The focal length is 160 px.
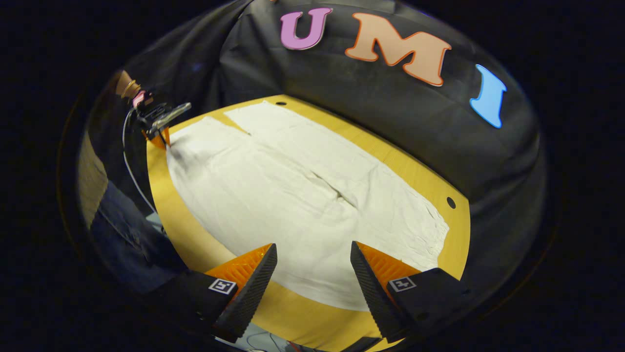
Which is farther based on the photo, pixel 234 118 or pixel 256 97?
pixel 256 97

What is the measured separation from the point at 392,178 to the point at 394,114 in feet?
0.881

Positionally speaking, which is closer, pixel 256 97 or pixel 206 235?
pixel 206 235

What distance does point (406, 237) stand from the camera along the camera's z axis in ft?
0.892

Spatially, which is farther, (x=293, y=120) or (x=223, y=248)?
(x=293, y=120)

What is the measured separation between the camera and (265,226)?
237 mm

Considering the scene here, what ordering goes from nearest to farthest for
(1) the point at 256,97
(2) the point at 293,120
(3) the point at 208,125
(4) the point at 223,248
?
(4) the point at 223,248 < (3) the point at 208,125 < (2) the point at 293,120 < (1) the point at 256,97

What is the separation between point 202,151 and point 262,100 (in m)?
0.387

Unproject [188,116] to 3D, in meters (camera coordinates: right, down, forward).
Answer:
(-0.760, -0.438, 0.650)

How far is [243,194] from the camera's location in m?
0.268

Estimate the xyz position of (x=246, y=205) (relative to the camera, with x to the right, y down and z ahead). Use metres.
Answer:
(-0.118, 0.051, 0.254)

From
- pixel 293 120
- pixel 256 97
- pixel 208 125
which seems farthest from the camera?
pixel 256 97

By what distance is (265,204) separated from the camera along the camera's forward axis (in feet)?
0.872

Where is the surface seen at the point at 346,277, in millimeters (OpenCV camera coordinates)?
(53, 176, 199)

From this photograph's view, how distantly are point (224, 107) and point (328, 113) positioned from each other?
0.656 meters

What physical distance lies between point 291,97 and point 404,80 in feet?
1.617

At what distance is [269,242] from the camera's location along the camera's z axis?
220mm

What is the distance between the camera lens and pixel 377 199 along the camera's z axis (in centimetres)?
33.1

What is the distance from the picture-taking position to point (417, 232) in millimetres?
285

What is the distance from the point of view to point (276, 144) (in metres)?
0.386

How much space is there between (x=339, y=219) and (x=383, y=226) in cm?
9.9

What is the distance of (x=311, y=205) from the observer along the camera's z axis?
285 millimetres

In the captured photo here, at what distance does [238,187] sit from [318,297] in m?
0.259
